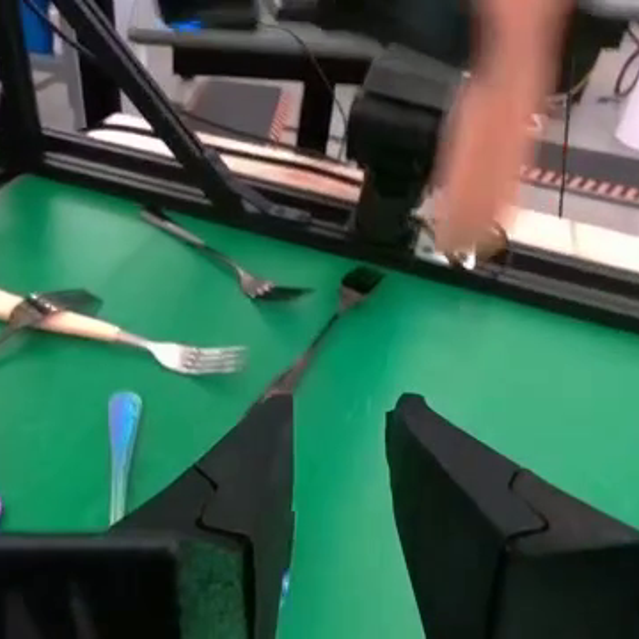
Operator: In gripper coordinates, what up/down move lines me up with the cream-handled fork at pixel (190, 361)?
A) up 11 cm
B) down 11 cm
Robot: B
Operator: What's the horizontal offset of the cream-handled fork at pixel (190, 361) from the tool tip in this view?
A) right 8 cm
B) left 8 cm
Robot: B
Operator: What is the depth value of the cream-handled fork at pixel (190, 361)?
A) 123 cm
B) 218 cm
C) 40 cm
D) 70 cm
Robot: C
